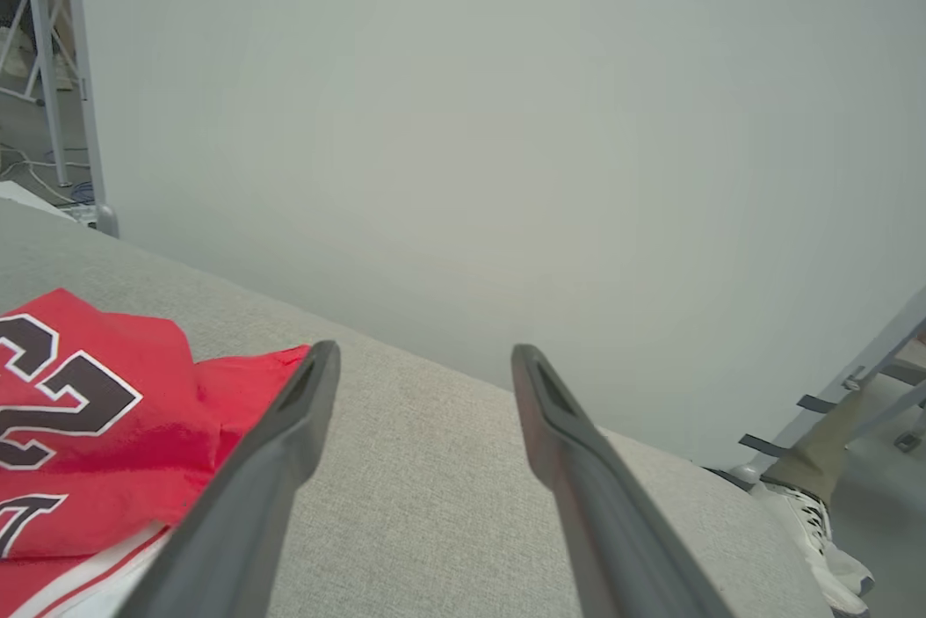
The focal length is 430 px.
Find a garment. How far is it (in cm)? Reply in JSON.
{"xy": [46, 438], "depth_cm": 22.4}
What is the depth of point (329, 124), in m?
0.585
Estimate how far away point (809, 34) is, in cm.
39.6
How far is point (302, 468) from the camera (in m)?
0.082
